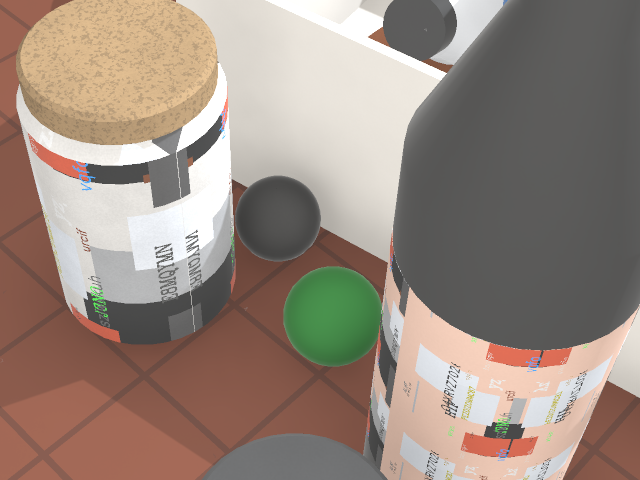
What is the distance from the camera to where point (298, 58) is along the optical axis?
441 millimetres

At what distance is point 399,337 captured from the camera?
31.9 centimetres

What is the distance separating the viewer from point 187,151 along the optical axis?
1.244 ft

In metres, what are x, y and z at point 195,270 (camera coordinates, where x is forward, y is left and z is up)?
(0.431, 0.051, -0.013)

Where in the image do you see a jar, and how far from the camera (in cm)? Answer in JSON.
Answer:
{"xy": [131, 164], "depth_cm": 37.1}

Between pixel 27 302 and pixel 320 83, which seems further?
pixel 27 302

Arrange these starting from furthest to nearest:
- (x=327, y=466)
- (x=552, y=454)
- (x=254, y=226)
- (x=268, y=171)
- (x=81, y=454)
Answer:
1. (x=268, y=171)
2. (x=254, y=226)
3. (x=81, y=454)
4. (x=552, y=454)
5. (x=327, y=466)

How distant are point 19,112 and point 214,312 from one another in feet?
0.42

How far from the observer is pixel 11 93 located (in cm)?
56.4

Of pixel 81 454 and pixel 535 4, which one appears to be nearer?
pixel 535 4

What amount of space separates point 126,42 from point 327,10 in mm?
222

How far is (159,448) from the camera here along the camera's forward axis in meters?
0.43

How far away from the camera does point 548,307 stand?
27.1 centimetres

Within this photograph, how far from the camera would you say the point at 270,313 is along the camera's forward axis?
0.48 metres

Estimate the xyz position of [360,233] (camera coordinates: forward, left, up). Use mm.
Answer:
(495, -19, 3)

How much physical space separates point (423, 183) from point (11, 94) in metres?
0.36

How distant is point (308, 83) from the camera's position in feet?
1.47

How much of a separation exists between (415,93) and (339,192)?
84mm
